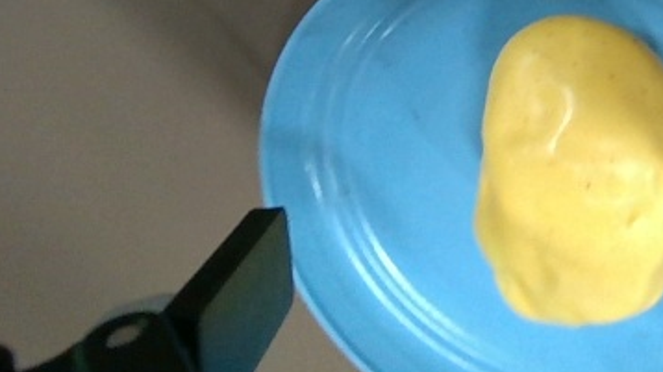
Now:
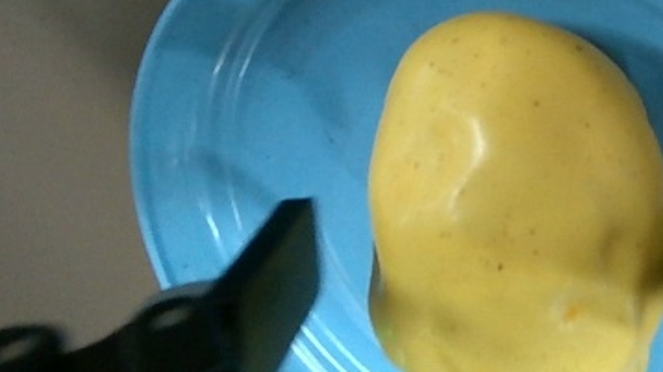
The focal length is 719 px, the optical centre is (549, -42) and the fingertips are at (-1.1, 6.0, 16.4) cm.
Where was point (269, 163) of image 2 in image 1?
[364, 137]
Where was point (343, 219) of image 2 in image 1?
[422, 178]
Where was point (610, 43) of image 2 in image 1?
[647, 38]
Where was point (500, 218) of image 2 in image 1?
[588, 152]
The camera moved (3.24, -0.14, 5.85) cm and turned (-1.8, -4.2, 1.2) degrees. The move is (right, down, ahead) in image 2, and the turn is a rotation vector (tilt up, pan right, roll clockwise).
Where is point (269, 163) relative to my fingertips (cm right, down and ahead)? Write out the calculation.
In image 1: (364, 137)
Lens distortion: small
Corrected for the turn = (364, 137) rotated by (1.8, 4.2, -1.2) degrees = (424, 114)
Shift in x = 424 - 269 = 155 px
Pixels from centre = 424 - 549 = -125 px
Depth = (focal length * move right - pixels from centre * move ahead) / shift = (719 * 3.24 - (-125) * 5.85) / 155 = (2329.56 - (-731.25)) / 155 = 3060.81 / 155 = 19.7 cm
Right of the camera = (x - centre x) * depth / focal length = (269 - 549) * 19.7 / 719 = -7.7 cm
Down from the camera = (y - centre y) * depth / focal length = (163 - (-42)) * 19.7 / 719 = 5.6 cm
From the fingertips = (right, down, depth) - fingertips = (-7.7, 5.6, 19.7) - (-1.1, 6.0, 16.4) = (-6.6, -0.4, 3.3) cm
Between the fingers? no
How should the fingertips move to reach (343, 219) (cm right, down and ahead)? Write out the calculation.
In image 1: (422, 178)
Lens distortion: small
Corrected for the turn = (422, 178) rotated by (1.8, 4.2, -1.2) degrees = (481, 153)
Shift in x = 481 - 343 = 138 px
Pixels from centre = 481 - 549 = -68 px
Depth = (focal length * move right - pixels from centre * move ahead) / shift = (719 * 3.24 - (-68) * 5.85) / 138 = (2329.56 - (-397.8)) / 138 = 2727.36 / 138 = 19.8 cm
Right of the camera = (x - centre x) * depth / focal length = (343 - 549) * 19.8 / 719 = -5.7 cm
Down from the camera = (y - centre y) * depth / focal length = (219 - (-42)) * 19.8 / 719 = 7.2 cm
From the fingertips = (right, down, depth) - fingertips = (-5.7, 7.2, 19.8) - (-1.1, 6.0, 16.4) = (-4.6, 1.2, 3.4) cm
Between the fingers? no
